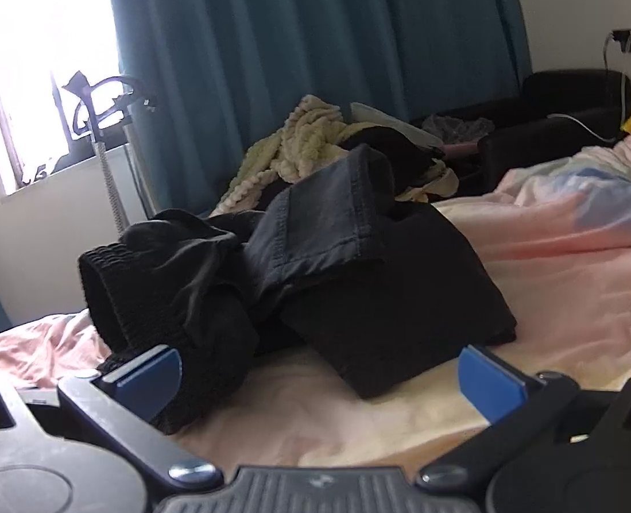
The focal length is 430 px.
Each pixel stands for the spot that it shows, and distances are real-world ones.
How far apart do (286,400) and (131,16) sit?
4.926 ft

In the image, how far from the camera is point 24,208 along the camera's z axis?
1.51 meters

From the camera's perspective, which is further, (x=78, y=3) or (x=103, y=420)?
(x=78, y=3)

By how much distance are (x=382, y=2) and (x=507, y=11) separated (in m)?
0.60

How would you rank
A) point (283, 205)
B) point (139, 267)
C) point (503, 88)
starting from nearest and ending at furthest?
point (139, 267), point (283, 205), point (503, 88)

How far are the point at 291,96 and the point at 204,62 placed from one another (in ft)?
1.15

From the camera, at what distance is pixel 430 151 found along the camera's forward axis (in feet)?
4.23

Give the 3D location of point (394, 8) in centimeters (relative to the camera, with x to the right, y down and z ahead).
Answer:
(30.5, -96.4, 145.4)

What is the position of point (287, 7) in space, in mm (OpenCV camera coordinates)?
(-105, -906, 1373)

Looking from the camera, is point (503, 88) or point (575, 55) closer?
point (575, 55)

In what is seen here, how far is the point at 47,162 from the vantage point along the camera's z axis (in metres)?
1.56

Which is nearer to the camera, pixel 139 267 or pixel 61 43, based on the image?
pixel 139 267

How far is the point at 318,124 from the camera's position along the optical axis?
1.25 m

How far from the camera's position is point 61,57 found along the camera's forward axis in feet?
4.67

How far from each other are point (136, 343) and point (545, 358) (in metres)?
0.34

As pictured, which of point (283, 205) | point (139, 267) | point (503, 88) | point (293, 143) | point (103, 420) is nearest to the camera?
point (103, 420)

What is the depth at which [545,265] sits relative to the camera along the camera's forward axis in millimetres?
418

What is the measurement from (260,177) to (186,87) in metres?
0.49

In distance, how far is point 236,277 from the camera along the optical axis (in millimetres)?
442

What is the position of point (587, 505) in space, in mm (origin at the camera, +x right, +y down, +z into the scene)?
(37, 35, 43)

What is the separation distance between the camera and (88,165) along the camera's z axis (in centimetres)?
149.9

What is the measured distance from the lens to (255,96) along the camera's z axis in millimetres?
1484

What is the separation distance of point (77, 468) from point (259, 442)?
0.899 ft
